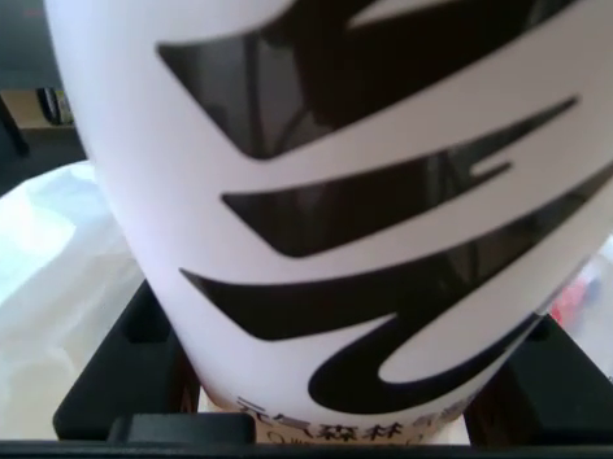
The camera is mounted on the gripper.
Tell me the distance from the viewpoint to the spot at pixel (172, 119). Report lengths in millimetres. About 44 mm.
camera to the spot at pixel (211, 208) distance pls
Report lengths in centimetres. About 4.9 cm.
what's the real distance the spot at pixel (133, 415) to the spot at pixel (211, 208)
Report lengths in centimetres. About 3.7 cm.
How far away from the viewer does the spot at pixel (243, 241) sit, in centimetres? About 5.1 cm.
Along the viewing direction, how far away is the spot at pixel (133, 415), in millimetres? About 63 mm.
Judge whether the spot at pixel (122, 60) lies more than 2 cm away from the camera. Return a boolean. True
